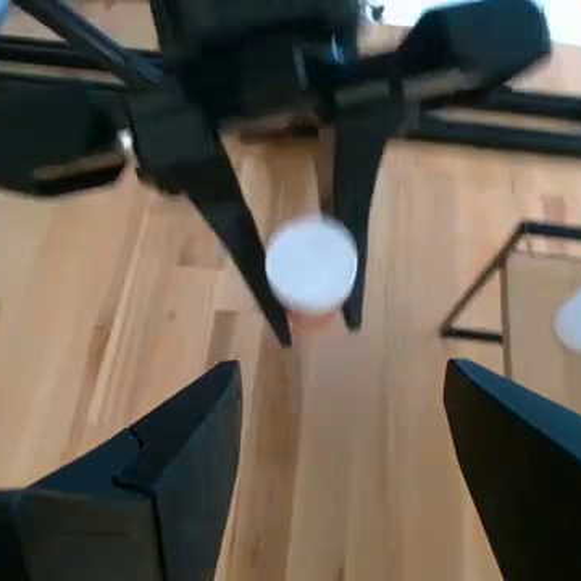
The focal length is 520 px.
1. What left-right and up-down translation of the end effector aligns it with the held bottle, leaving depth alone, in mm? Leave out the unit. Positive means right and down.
[-7, -7]
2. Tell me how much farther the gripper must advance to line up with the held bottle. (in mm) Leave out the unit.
57
